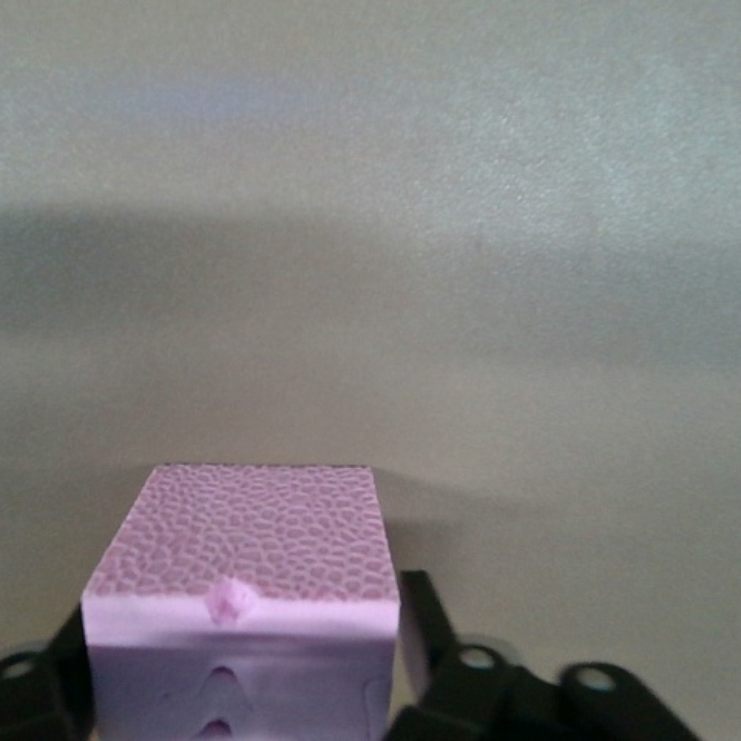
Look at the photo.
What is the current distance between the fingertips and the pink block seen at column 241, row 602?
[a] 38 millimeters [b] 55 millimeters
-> [b]
